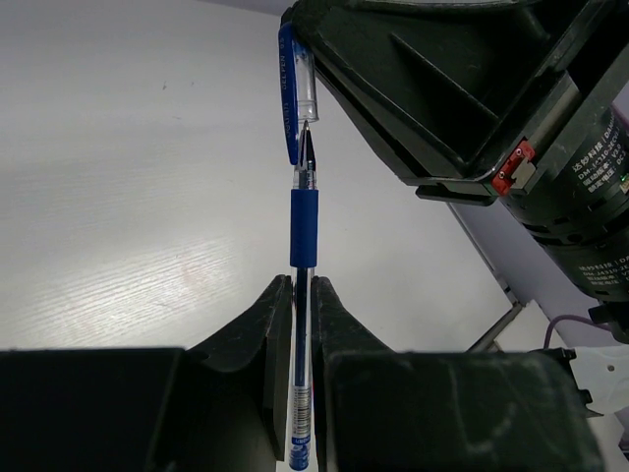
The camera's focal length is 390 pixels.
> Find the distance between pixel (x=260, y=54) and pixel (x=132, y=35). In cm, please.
around 21.5 centimeters
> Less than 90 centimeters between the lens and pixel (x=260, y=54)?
yes
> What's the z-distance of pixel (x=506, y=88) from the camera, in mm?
around 141 millimeters
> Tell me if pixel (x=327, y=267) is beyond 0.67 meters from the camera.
no
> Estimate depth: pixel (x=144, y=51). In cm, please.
around 52.1 centimeters
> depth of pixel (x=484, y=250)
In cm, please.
around 78.4 centimeters
